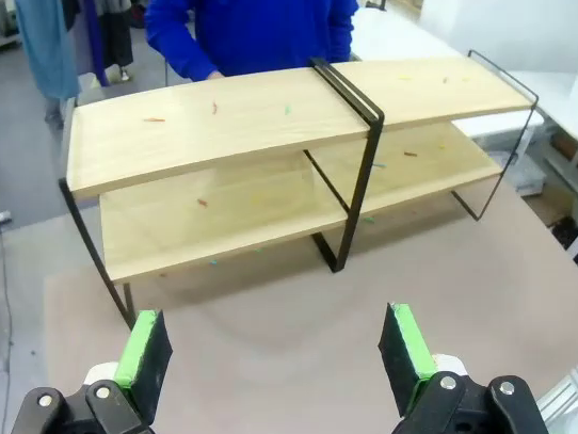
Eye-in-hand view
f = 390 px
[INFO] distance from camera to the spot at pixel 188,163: 44.0 cm.
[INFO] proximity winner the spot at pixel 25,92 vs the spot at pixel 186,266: The spot at pixel 186,266.
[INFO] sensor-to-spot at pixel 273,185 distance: 69.0 cm.
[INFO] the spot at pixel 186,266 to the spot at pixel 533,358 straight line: 69.4 cm.
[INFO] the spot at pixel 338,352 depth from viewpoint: 64.9 cm.
